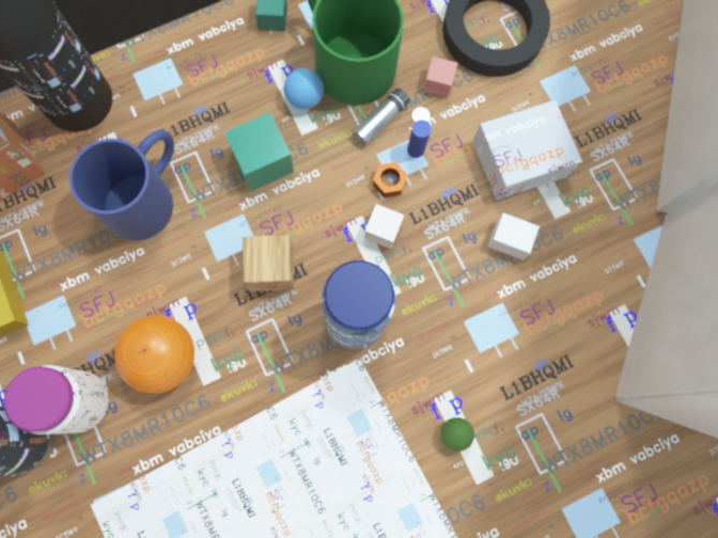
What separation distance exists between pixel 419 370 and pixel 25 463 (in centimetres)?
38.1

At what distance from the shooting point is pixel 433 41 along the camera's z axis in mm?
769

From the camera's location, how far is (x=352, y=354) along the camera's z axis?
689 mm

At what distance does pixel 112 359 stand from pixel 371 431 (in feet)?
0.890

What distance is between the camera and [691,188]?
65.8cm

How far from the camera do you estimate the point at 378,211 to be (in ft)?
2.267

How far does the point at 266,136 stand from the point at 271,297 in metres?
0.165

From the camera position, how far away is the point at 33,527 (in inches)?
25.35

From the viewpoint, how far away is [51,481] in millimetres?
653

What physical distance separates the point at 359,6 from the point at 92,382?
1.536 ft

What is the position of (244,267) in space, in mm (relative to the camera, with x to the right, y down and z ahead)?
(-112, -2, 658)

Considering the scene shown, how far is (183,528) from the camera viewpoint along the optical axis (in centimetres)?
64.7

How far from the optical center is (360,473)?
663 mm

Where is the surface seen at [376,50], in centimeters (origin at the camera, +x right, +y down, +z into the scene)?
(2.0, -24.5, 76.0)

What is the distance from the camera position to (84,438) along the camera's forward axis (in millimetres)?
663

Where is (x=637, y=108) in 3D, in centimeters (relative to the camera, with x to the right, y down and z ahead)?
(30.8, -17.8, 75.7)

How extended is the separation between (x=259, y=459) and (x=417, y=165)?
13.67 inches
